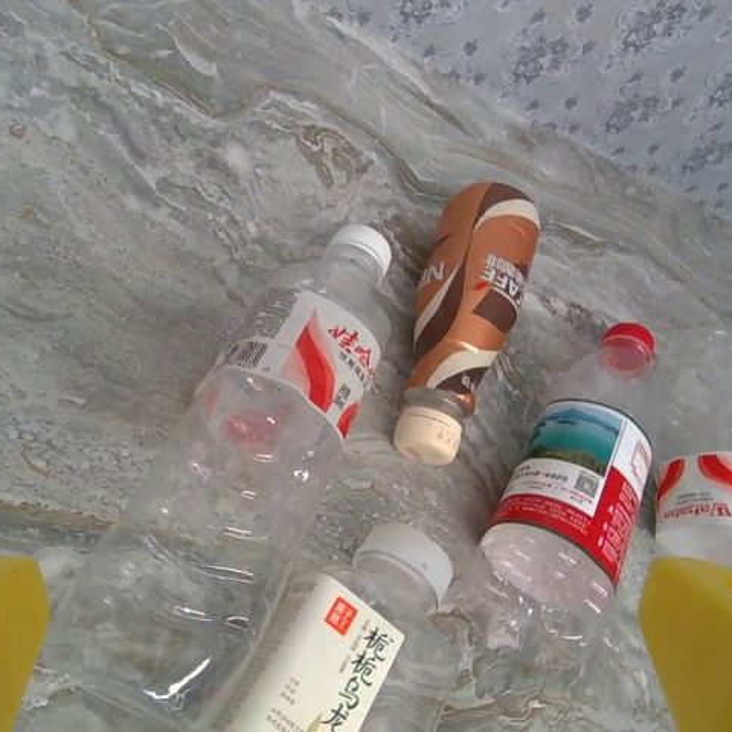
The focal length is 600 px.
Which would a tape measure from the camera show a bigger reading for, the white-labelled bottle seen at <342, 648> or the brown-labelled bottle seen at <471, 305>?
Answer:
the brown-labelled bottle
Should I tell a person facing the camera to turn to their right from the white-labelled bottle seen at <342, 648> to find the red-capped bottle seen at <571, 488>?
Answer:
no
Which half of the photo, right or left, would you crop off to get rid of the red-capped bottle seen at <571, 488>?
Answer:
right
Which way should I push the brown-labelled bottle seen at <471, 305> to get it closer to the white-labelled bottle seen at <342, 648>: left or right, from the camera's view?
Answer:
left
